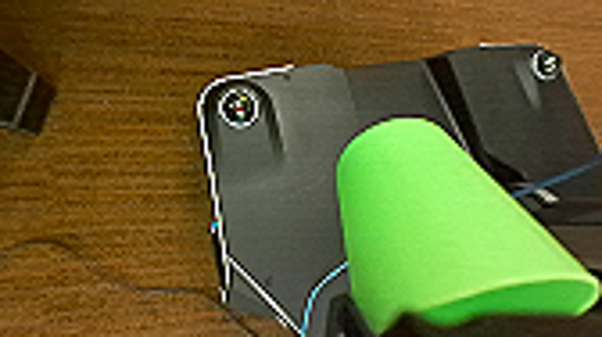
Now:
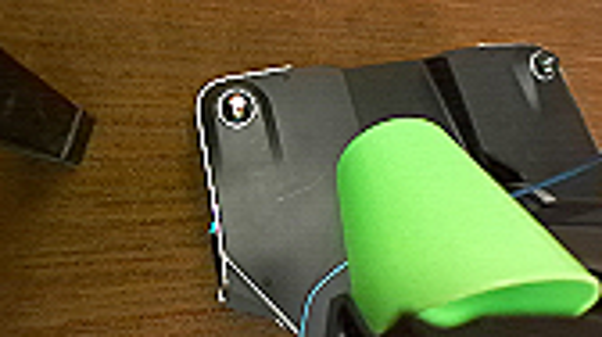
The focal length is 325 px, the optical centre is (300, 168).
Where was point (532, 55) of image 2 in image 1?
[533, 55]
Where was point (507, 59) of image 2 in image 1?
[508, 58]
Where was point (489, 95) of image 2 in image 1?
[490, 92]
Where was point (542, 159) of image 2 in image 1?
[544, 158]
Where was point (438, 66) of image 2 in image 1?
[439, 66]
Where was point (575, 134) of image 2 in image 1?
[577, 134]
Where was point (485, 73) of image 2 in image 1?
[486, 71]
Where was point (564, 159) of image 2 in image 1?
[566, 159]
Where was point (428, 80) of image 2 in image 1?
[429, 78]
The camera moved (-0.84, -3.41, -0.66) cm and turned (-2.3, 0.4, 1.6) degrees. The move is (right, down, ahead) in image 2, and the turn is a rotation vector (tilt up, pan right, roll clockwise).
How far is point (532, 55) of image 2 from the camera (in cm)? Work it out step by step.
Same point in image 1: (533, 55)
Lens distortion: small
Corrected for the turn = (533, 55) rotated by (2.3, -0.4, -1.6) degrees = (530, 34)
Parallax in y = 34 - 55 = -21 px
Pixels from centre = 34 - 168 = -134 px
Depth = (focal length · move down - pixels from centre · move ahead) / parallax = (325 · (-3.41) - (-134) · (-0.66)) / (-21) = (-1108.25 - 88.44) / (-21) = -1196.69 / (-21) = 57.0 cm
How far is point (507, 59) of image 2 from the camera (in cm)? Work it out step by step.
Same point in image 1: (508, 58)
Lens distortion: small
Corrected for the turn = (508, 58) rotated by (2.3, -0.4, -1.6) degrees = (505, 38)
Parallax in y = 38 - 59 = -21 px
Pixels from centre = 38 - 168 = -130 px
Depth = (focal length · move down - pixels from centre · move ahead) / parallax = (325 · (-3.41) - (-130) · (-0.66)) / (-21) = (-1108.25 - 85.8) / (-21) = -1194.05 / (-21) = 56.9 cm
